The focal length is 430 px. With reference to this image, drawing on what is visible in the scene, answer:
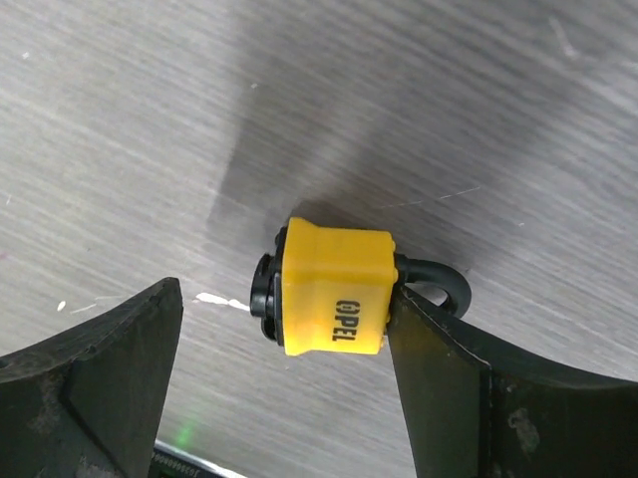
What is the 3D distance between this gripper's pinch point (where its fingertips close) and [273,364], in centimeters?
7.2

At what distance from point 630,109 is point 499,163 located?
0.109 ft

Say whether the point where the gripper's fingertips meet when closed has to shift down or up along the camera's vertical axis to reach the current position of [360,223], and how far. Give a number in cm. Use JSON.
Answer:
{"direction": "up", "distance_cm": 2.3}

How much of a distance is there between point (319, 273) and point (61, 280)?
0.448 ft

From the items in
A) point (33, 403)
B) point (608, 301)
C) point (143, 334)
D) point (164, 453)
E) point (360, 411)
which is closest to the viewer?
point (33, 403)

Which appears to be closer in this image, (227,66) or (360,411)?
(227,66)

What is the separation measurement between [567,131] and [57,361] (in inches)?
5.33

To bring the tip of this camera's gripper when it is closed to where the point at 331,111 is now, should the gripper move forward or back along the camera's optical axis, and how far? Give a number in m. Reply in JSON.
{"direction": "back", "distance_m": 0.021}

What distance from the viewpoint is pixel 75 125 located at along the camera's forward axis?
144 millimetres

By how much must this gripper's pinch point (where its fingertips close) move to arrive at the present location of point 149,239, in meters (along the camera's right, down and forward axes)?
(-0.056, -0.017, 0.021)

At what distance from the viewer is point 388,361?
0.191 metres

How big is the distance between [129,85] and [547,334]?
6.80 inches

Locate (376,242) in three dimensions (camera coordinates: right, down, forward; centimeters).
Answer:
(1.8, 0.1, 13.8)

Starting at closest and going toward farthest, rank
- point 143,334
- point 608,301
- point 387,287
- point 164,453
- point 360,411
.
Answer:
point 143,334 < point 387,287 < point 608,301 < point 360,411 < point 164,453

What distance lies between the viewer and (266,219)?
15.5cm

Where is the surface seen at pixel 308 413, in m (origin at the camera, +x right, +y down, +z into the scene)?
(-0.006, 0.092, 0.226)

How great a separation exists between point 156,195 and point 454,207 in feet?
0.344

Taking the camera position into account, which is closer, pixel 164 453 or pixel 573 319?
pixel 573 319

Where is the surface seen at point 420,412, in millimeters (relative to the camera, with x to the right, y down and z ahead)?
(26, 44, 111)

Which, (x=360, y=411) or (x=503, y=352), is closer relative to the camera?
(x=503, y=352)

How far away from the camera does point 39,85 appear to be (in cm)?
13.6

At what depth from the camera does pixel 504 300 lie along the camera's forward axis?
16.1 cm

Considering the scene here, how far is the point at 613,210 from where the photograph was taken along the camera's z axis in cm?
13.4

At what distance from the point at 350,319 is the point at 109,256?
10.9 cm

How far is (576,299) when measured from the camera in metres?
0.156

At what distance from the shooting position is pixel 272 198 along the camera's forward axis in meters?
0.150

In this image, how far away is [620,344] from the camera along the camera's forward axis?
165 mm
